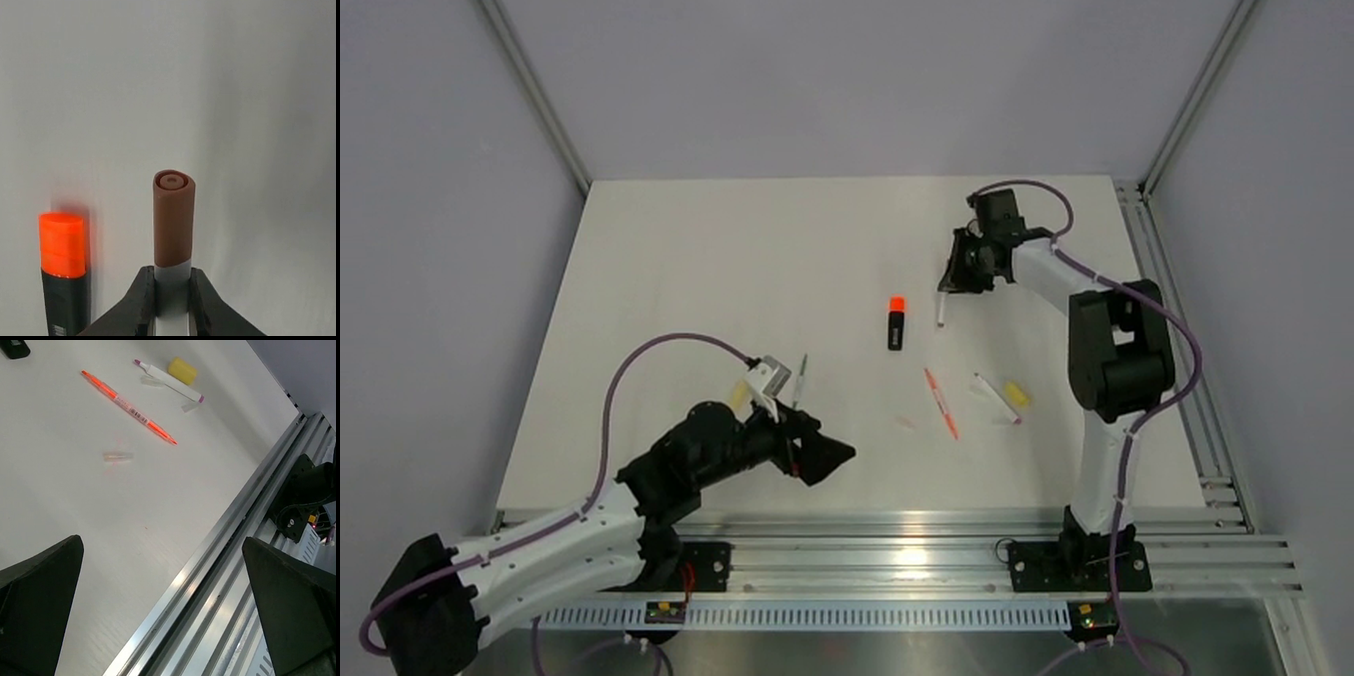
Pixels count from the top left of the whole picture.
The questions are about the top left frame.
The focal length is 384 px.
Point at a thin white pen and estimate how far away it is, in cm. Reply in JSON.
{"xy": [171, 323], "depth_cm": 14.4}
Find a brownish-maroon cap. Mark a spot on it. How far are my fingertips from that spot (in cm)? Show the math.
Where the fingertips would meet: at (173, 274), depth: about 14.9 cm
Brownish-maroon cap: at (174, 226), depth: about 12.1 cm
Ahead = object depth - fingertip depth = 12.1 - 14.9 = -2.8 cm
Right of the fingertips: about 0.1 cm
Down from the fingertips: about -1.9 cm
Straight-line distance = sqrt(ahead^2 + right^2 + down^2) = sqrt((-2.8)^2 + 0.1^2 + (-1.9)^2) = 3.4 cm
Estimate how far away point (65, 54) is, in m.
0.18
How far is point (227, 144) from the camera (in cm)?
16.9
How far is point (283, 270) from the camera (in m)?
0.18
